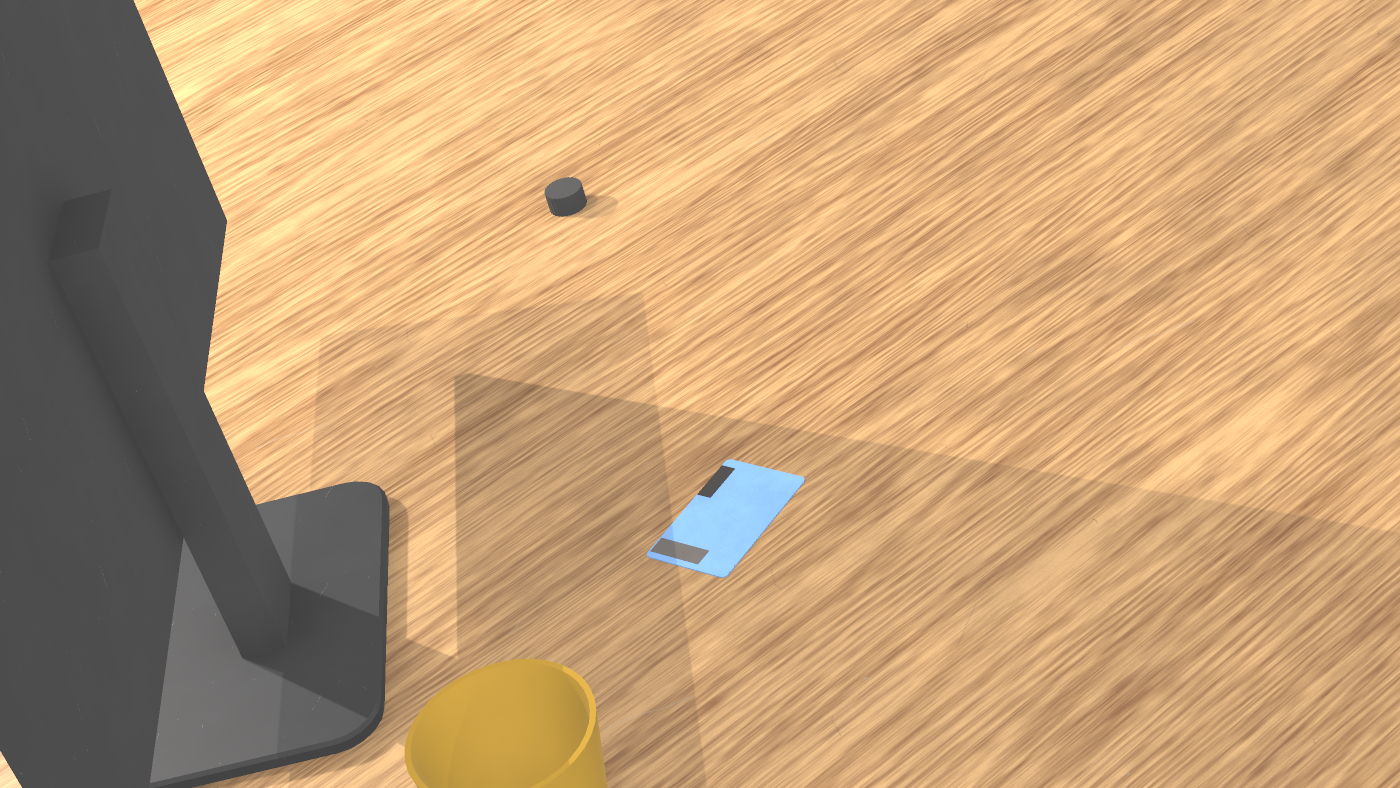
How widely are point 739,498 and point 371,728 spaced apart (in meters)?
0.24

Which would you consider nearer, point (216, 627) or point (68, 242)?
point (68, 242)

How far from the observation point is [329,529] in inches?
52.97

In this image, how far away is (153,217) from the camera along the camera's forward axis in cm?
131.4

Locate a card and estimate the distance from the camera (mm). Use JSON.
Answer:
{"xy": [726, 518], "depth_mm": 1285}

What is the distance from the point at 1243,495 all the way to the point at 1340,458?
0.06 m

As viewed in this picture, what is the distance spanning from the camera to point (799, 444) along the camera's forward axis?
132.3 centimetres

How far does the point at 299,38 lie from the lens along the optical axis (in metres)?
1.89

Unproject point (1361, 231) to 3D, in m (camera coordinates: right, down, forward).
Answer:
(0.387, -0.095, 1.358)

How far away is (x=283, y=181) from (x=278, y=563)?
48.4 centimetres

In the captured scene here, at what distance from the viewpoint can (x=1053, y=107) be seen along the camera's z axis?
154.2 cm

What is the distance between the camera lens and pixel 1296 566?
3.792 ft

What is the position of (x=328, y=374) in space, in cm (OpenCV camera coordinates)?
(-23.9, -1.3, 149.1)

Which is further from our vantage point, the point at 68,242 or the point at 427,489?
the point at 427,489

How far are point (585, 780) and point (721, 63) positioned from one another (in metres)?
0.77

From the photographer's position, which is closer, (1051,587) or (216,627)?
(1051,587)

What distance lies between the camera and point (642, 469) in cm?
133.8

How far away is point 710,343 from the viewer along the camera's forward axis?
1.42 metres

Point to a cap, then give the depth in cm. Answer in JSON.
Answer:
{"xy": [565, 196], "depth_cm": 156.7}
